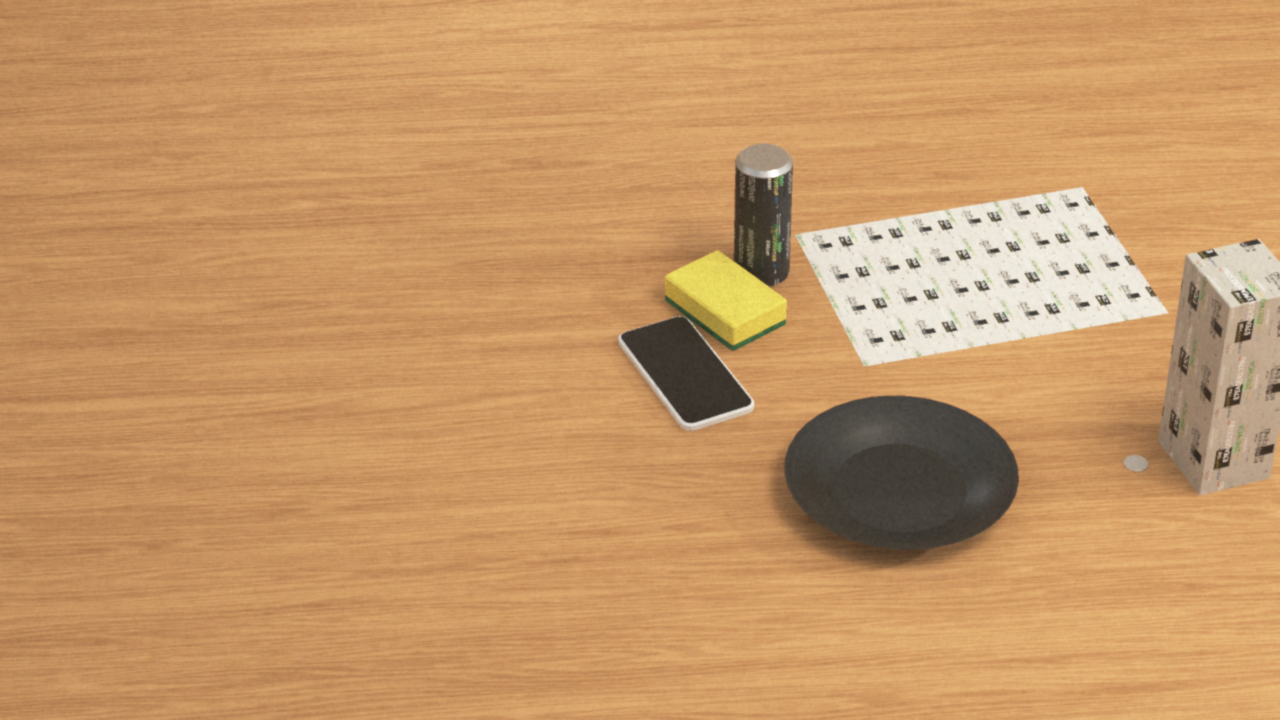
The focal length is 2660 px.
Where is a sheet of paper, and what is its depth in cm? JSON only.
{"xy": [977, 276], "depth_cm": 251.3}
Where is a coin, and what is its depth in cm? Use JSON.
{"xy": [1135, 463], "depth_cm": 229.9}
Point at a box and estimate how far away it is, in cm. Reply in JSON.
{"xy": [1225, 368], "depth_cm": 218.2}
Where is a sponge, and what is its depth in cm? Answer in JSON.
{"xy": [725, 300], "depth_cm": 243.9}
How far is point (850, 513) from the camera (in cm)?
225.0
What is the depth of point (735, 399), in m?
2.362
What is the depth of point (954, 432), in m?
2.315
